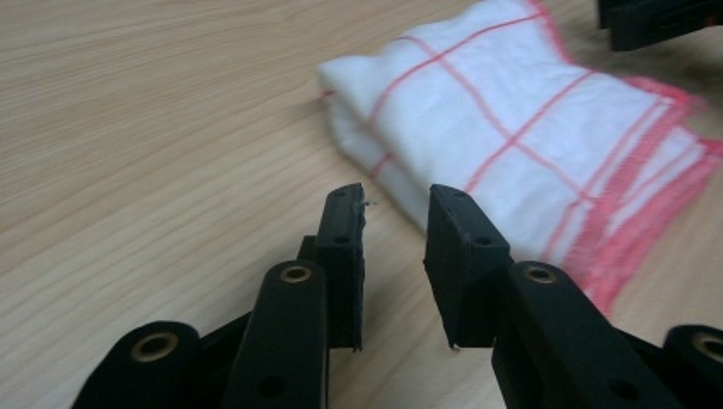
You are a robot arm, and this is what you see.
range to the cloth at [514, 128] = 15 cm
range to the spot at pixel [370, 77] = 14 cm
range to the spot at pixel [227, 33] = 20 cm
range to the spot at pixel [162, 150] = 15 cm
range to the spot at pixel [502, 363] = 7 cm
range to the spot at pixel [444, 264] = 9 cm
